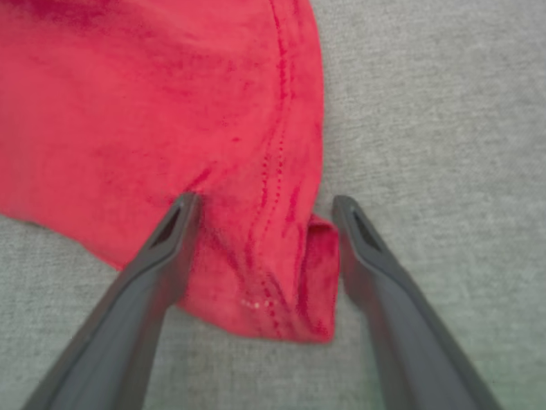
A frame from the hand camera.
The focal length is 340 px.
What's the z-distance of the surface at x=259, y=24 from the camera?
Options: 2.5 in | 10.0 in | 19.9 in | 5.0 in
5.0 in
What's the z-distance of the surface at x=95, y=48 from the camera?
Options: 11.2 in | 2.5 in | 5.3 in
5.3 in
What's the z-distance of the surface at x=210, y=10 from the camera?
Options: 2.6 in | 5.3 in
5.3 in
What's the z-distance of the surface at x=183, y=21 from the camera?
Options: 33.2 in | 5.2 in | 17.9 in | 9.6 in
5.2 in
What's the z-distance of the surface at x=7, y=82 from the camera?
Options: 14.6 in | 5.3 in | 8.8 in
5.3 in
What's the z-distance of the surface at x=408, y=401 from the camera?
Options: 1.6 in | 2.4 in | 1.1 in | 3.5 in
2.4 in
